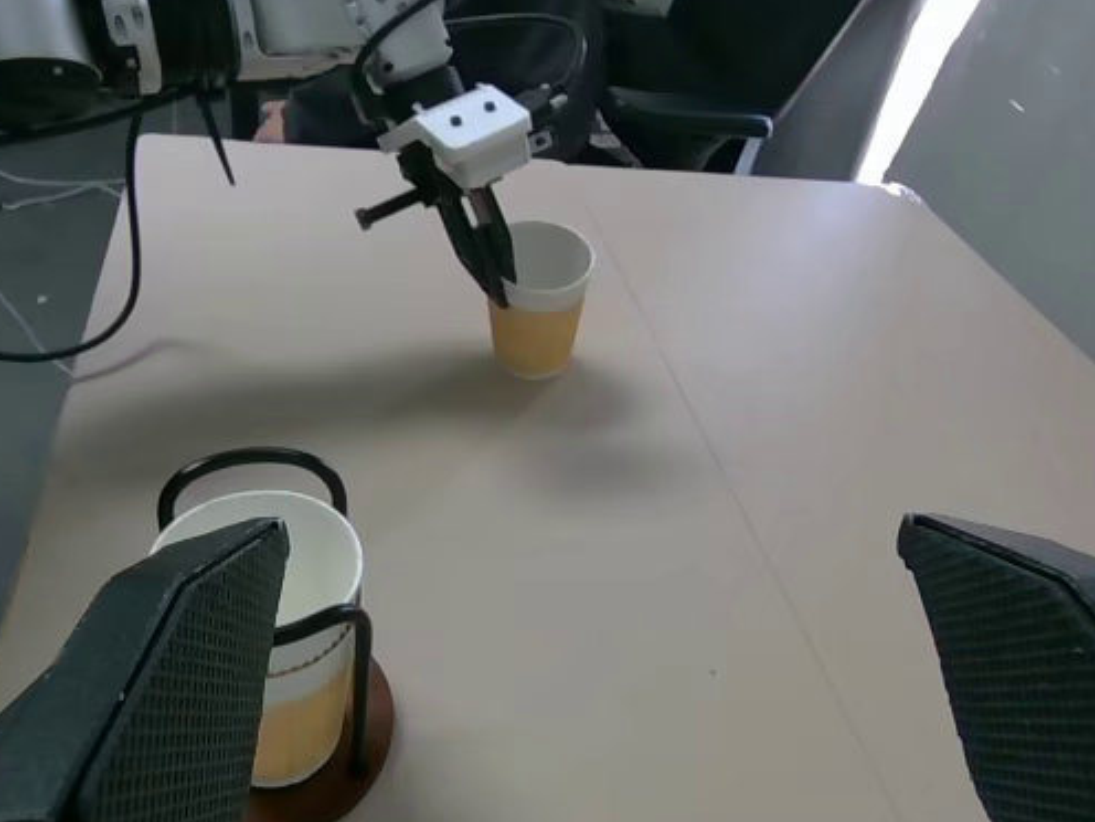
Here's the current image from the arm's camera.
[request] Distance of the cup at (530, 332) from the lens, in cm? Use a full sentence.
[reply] The cup at (530, 332) is at a depth of 56.1 cm.
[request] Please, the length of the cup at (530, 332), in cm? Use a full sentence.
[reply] End to end, the cup at (530, 332) spans about 10.6 cm.
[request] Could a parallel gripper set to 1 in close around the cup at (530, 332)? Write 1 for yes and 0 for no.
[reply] 0
